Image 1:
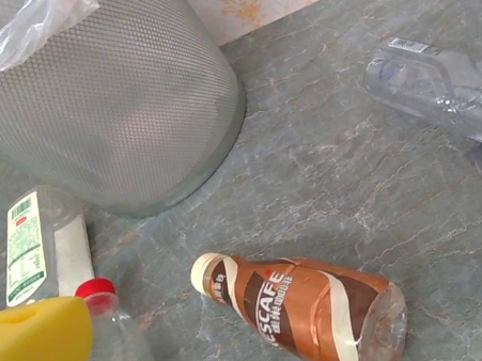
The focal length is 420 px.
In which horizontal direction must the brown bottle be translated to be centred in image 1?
left
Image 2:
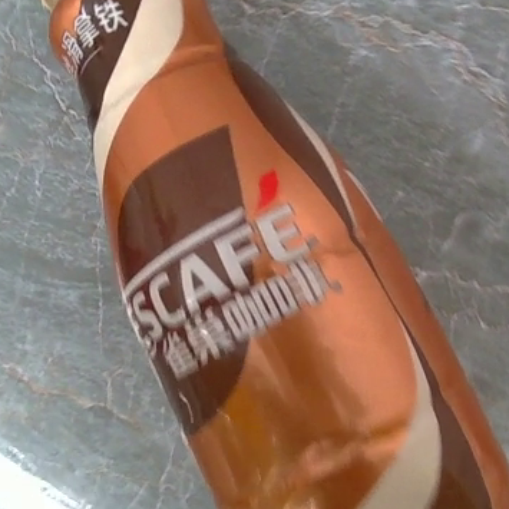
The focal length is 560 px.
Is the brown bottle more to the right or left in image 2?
right
